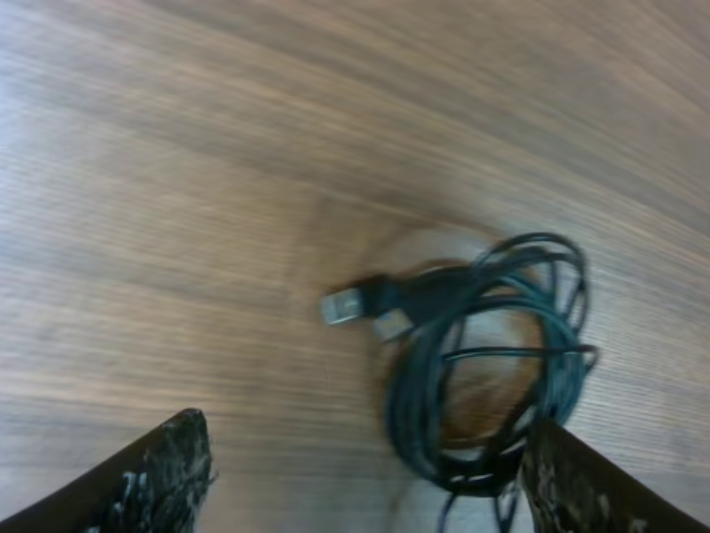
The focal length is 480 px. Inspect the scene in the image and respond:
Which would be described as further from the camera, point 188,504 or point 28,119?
point 28,119

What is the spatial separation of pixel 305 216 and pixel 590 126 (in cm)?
15.6

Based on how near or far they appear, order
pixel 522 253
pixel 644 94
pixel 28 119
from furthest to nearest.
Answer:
pixel 644 94 > pixel 522 253 > pixel 28 119

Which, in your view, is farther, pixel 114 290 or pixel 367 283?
pixel 367 283

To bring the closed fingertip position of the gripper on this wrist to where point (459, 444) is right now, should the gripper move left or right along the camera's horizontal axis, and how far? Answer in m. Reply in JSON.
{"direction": "right", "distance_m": 0.049}

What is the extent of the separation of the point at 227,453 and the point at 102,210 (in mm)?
103

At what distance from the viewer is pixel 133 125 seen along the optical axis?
0.164 metres

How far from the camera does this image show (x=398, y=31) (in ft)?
0.635

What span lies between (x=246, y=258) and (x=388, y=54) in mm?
100

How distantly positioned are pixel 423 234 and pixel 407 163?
3.2cm

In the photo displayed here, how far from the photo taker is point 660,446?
0.299 metres

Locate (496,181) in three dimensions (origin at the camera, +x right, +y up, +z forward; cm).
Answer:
(6.6, 4.0, 22.2)

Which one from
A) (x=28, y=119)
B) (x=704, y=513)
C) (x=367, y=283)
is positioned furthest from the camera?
(x=704, y=513)

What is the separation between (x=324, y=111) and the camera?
18.7cm

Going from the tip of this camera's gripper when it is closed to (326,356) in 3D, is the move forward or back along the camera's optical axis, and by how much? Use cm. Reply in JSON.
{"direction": "forward", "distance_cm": 10.8}

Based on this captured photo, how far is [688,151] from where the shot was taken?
0.269m

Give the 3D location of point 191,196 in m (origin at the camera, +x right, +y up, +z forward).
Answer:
(-0.058, 0.025, 0.174)

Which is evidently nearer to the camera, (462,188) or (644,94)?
(462,188)

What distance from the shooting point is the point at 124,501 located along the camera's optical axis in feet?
0.214

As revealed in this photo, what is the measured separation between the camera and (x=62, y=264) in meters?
0.162

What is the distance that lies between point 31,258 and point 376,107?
13.5 centimetres

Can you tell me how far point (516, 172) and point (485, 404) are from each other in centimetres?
11.6

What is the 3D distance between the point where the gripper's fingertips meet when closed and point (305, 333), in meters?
0.105

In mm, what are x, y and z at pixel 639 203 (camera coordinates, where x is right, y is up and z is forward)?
(159, 35, 260)

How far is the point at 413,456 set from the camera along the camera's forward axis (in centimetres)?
21.7

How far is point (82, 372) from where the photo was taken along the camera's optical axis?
0.555 feet

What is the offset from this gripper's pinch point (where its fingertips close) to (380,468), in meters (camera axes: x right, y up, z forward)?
(0.009, -0.060, 0.126)
